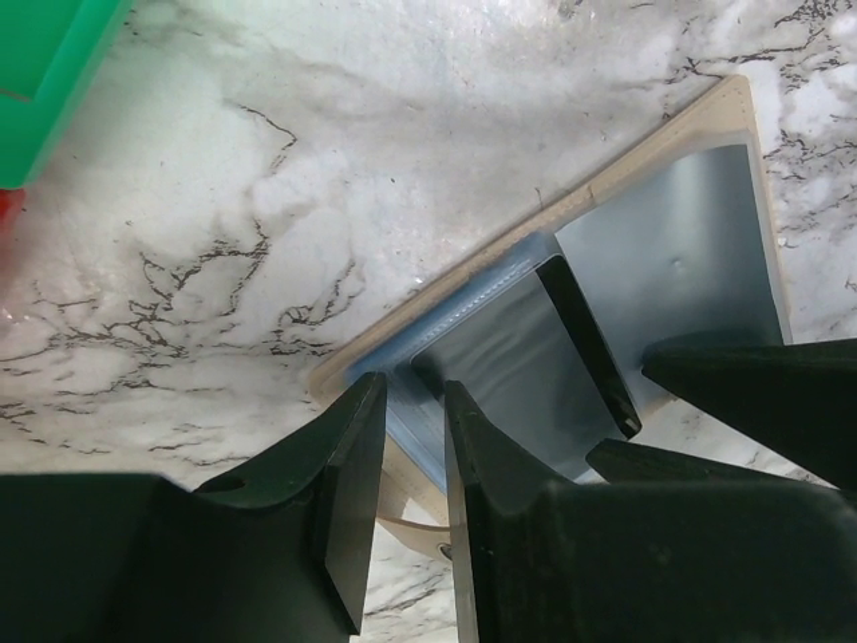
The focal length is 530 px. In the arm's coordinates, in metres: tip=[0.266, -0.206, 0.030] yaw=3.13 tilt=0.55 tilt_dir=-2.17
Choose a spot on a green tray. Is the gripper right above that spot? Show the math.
Green tray: at (55, 40)
Spot straight below the gripper: (395, 369)
Offset right in the image ~ -0.060 m
Offset up in the image ~ 0.085 m
Image right, in the arm's axes = (cos(yaw), sin(yaw)) = (cos(3.13), sin(3.13)) = (-1.000, 0.012)
Image up, in the arm's axes = (-sin(yaw), cos(yaw)) = (-0.012, -1.000)
Move = offset right * image right + offset up * image up = -0.060 * (-1.000, 0.012) + 0.085 * (-0.012, -1.000) = (0.059, -0.086) m
Target = tip + move = (0.266, -0.206) + (0.059, -0.086) = (0.325, -0.292) m
Length of the move = sqrt(0.059**2 + (-0.086)**2) = 0.104 m
Lined up (within 0.02 m)? 0.104 >= 0.02, so no
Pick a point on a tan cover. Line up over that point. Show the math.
Tan cover: at (721, 117)
Spot straight below the gripper: (395, 369)
Offset right in the image ~ 0.106 m
Offset up in the image ~ 0.070 m
Image right, in the arm's axes = (cos(yaw), sin(yaw)) = (cos(3.13), sin(3.13)) = (-1.000, 0.012)
Image up, in the arm's axes = (-sin(yaw), cos(yaw)) = (-0.012, -1.000)
Move = offset right * image right + offset up * image up = 0.106 * (-1.000, 0.012) + 0.070 * (-0.012, -1.000) = (-0.107, -0.069) m
Target = tip + move = (0.266, -0.206) + (-0.107, -0.069) = (0.159, -0.275) m
Length of the move = sqrt((-0.107)**2 + (-0.069)**2) = 0.127 m
Already lined up (within 0.02 m)? 0.127 >= 0.02, so no
